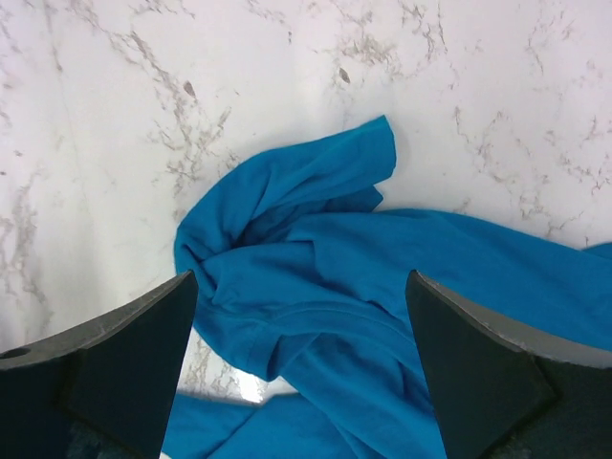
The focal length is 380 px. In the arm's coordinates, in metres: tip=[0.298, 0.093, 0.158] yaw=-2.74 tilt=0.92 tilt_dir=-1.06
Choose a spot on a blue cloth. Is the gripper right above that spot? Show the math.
Blue cloth: at (302, 270)
Spot straight below the gripper: (323, 266)
Error right in the image ≈ -0.015 m
Error up in the image ≈ -0.002 m
Image right, in the arm's axes = (cos(yaw), sin(yaw)) = (cos(-2.74), sin(-2.74)) = (-0.920, -0.391)
Image up, in the arm's axes = (-sin(yaw), cos(yaw)) = (0.391, -0.920)
Move = error right × image right + error up × image up = -0.015 × (-0.920, -0.391) + (-0.002) × (0.391, -0.920) = (0.013, 0.008) m
New position = tip + move = (0.298, 0.093) + (0.013, 0.008) = (0.311, 0.101) m
Distance to move = √(0.013² + 0.008²) = 0.015 m
Lined up (within 0.02 m)? 0.015 < 0.02, so yes
